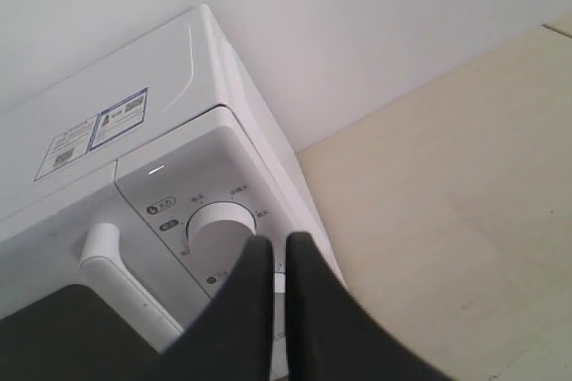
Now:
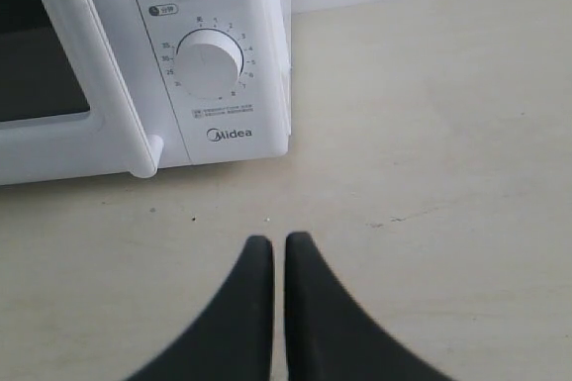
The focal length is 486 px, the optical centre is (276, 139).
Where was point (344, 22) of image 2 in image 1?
[347, 149]
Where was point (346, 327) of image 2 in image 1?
on the gripper
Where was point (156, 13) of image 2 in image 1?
[214, 281]
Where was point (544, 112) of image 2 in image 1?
[571, 202]
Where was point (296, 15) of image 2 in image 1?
[299, 154]
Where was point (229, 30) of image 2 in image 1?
[280, 268]
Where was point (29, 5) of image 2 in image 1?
[102, 316]
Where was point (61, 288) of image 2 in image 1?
out of view
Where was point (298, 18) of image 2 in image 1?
[303, 157]
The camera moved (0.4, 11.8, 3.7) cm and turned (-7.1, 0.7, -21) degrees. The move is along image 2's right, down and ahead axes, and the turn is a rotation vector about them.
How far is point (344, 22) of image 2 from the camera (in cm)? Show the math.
In image 1: (347, 149)
Lens distortion: small
Without the rotation = (347, 149) rotated by (7.1, -0.7, 21) degrees = (344, 114)
Disparity in y = 114 − 22 = 92 px
Pixels from centre = 114 − 139 = -25 px
Depth = (focal length × move down − pixels from centre × move ahead) / disparity = (486 × 11.8 − (-25) × 3.7) / 92 = (5734.8 − (-92.5)) / 92 = 5827.3 / 92 = 63.3 cm
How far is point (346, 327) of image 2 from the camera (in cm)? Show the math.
In image 1: it moves with the camera, so can't triangulate
Depth by eye ≈ 7.7 cm
